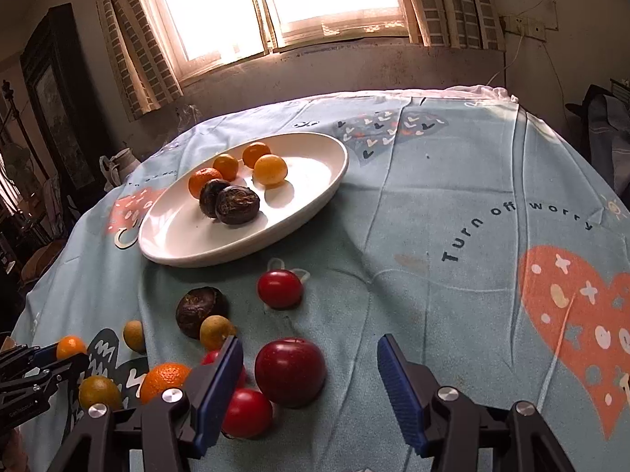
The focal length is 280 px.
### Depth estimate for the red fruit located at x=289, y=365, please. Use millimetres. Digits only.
136

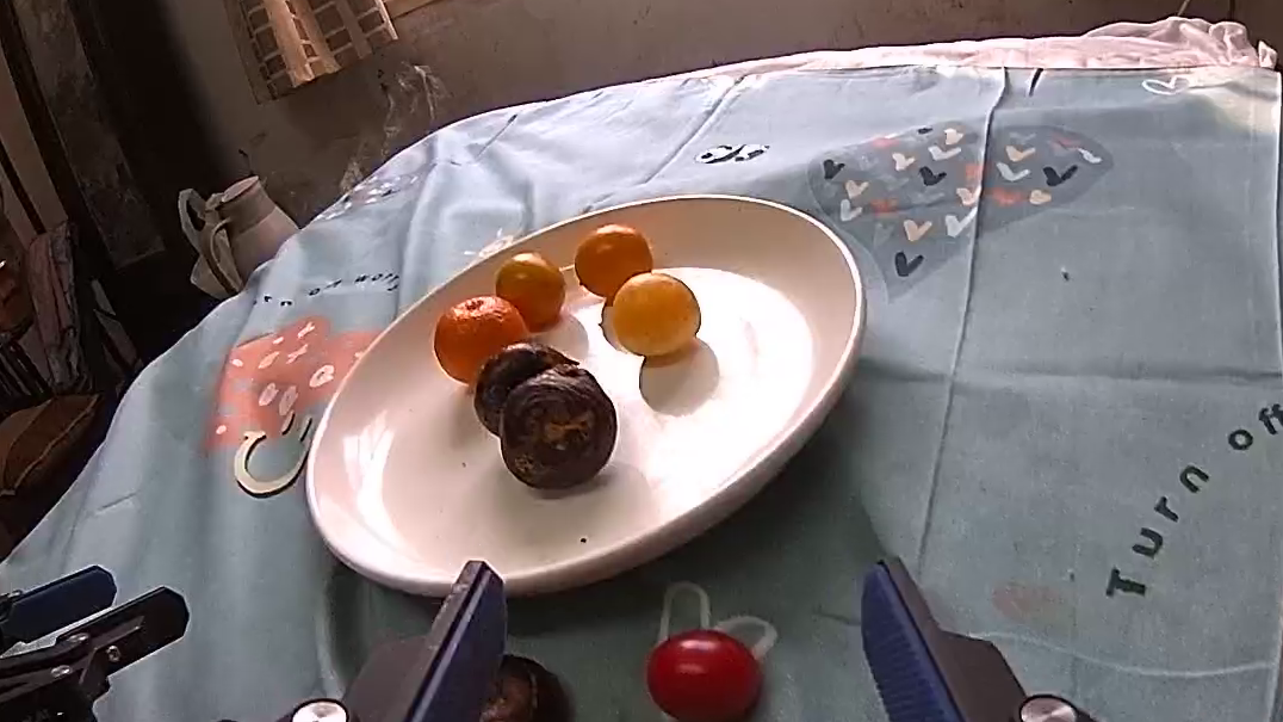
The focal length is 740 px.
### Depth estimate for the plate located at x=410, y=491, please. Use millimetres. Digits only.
308

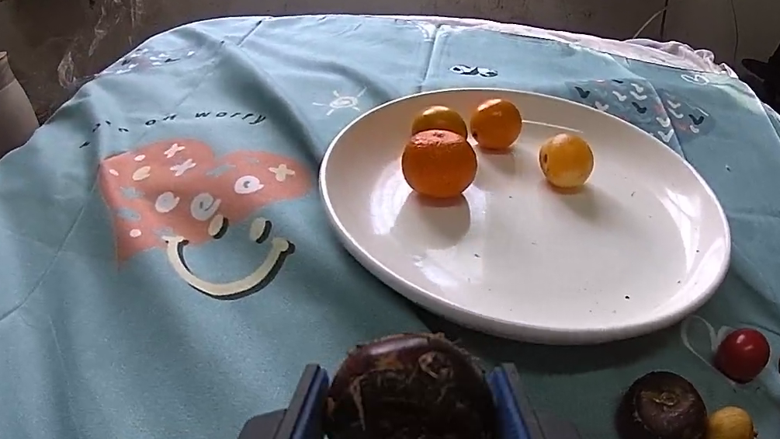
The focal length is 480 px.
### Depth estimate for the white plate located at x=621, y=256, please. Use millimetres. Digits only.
267

